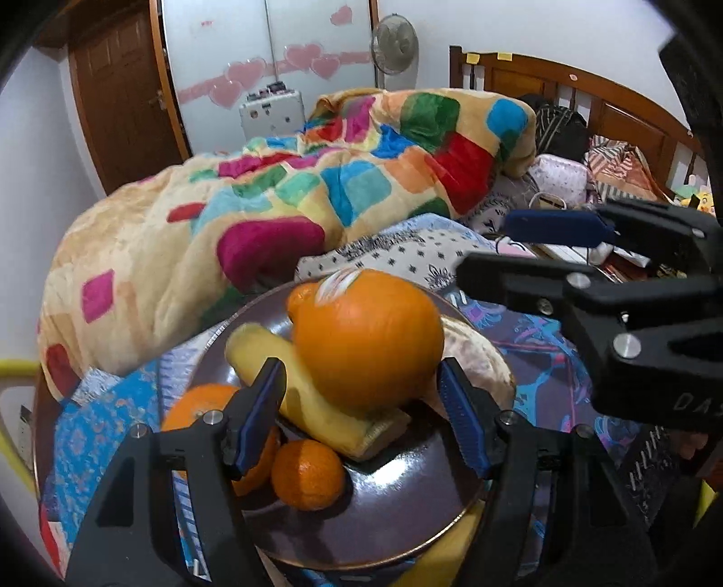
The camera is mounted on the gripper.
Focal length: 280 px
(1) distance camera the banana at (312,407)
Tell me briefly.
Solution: Depth: 121 mm.
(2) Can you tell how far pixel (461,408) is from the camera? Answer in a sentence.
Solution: That's 81 mm.
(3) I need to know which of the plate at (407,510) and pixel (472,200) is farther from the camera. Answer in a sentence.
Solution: I'd go with pixel (472,200).
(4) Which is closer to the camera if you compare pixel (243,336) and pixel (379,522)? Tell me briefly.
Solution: Pixel (379,522), it seems.
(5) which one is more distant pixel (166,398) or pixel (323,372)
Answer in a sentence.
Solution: The more distant is pixel (166,398).
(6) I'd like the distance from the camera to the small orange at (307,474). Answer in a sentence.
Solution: The camera is 99 mm from the small orange at (307,474).
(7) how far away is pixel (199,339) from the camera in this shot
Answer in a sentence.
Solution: It's about 206 mm away.
